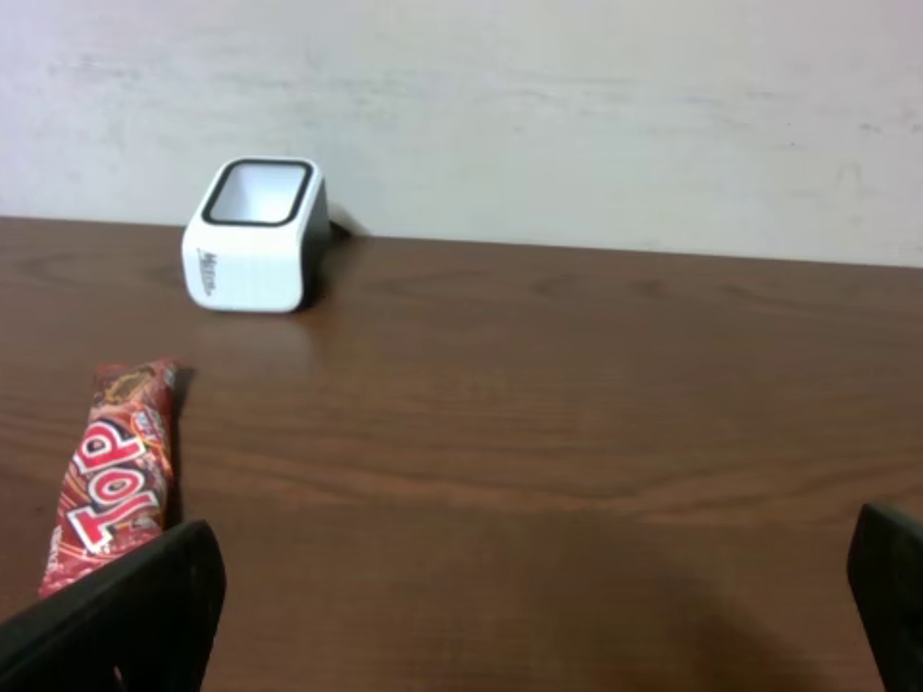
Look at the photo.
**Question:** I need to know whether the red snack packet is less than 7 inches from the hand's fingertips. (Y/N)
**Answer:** N

